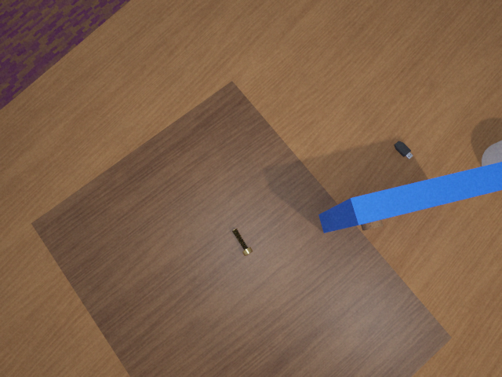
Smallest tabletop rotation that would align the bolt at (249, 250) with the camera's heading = 33°
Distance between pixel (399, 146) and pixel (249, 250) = 9.9 inches
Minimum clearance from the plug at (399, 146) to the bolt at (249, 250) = 9.6 inches
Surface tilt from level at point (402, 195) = 0°
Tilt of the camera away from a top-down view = 12°
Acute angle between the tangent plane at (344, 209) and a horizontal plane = 90°
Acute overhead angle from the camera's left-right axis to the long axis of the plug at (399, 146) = 49°
